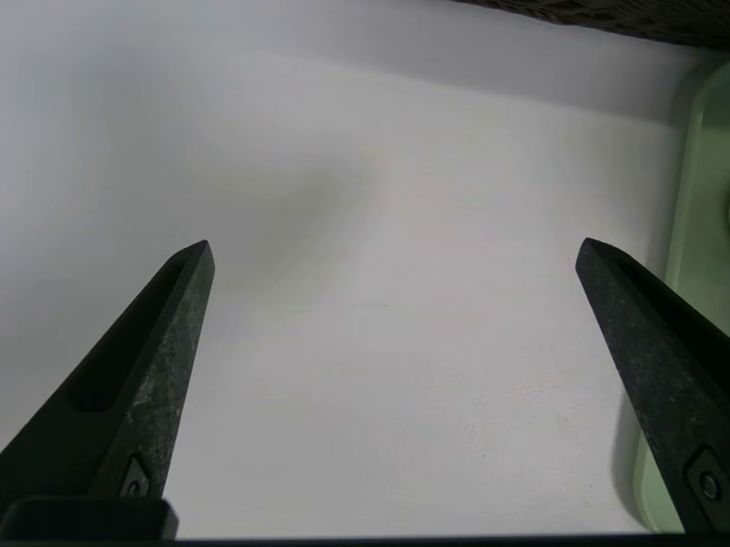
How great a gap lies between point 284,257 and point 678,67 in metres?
0.249

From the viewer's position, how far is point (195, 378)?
0.858 ft

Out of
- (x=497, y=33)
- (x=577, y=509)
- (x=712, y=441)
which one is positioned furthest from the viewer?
(x=497, y=33)

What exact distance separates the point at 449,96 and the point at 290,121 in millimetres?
91

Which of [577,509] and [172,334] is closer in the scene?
[172,334]

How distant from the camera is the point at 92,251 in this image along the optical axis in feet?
0.873

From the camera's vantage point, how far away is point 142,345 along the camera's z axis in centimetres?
8.6

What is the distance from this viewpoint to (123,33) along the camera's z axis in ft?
0.911

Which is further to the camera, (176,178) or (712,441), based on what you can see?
(176,178)

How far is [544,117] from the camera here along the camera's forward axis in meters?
0.277

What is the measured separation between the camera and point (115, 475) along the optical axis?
0.225 ft

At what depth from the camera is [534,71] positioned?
27.9cm

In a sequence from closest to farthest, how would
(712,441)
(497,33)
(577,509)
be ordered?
(712,441) → (577,509) → (497,33)

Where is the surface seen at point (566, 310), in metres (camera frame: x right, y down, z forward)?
(0.109, 0.020, 0.268)

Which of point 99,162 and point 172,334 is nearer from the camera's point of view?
point 172,334

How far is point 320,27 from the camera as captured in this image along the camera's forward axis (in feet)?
0.919

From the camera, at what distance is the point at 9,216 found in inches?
10.50

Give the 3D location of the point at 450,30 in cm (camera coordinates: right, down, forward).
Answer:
(4.9, -14.0, 28.1)

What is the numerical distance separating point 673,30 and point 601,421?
21.1 cm

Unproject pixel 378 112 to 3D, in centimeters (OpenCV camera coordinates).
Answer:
(0.7, -9.1, 27.6)

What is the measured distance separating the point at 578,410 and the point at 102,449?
25.2 centimetres

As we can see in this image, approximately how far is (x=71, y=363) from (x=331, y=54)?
224 millimetres

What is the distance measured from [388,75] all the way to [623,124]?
135 millimetres
